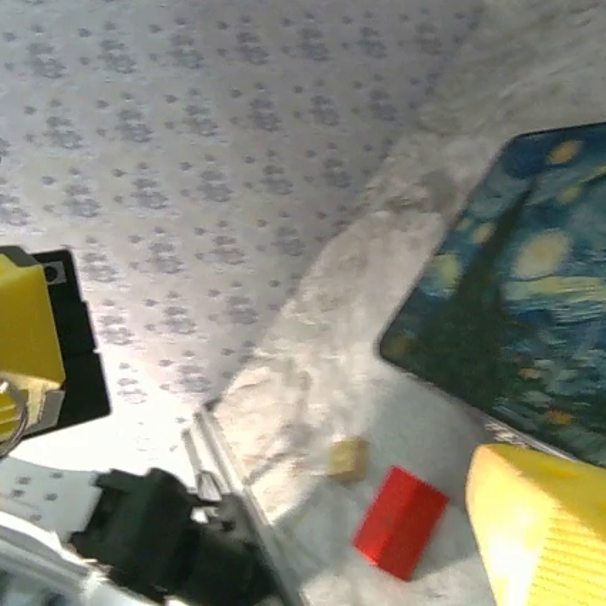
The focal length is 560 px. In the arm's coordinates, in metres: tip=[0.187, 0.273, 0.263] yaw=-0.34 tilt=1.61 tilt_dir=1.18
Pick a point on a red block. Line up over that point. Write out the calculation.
Red block: pixel (406, 509)
Spot straight below the gripper: right of the picture
Error right in the picture ~ -0.089 m
Error up in the picture ~ 0.183 m
Picture right, in the arm's axes = (cos(yaw), sin(yaw)) = (cos(-0.34), sin(-0.34)) = (0.943, -0.333)
Picture up, in the arm's axes = (-sin(yaw), cos(yaw)) = (0.333, 0.943)
Move = error right * picture right + error up * picture up = -0.089 * (0.943, -0.333) + 0.183 * (0.333, 0.943) = (-0.023, 0.202) m
Target = tip + move = (0.187, 0.273) + (-0.023, 0.202) = (0.164, 0.475) m
Distance to move = sqrt((-0.023)**2 + 0.202**2) = 0.203 m
Lined up to begin with (within 0.02 m)? 0.203 >= 0.02, so no
